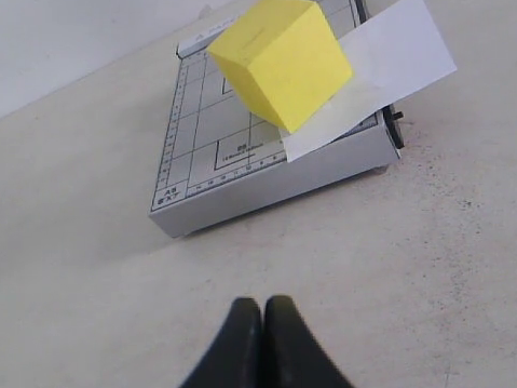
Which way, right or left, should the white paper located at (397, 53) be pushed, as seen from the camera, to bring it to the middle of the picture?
left
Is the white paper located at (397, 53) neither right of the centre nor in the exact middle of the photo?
no
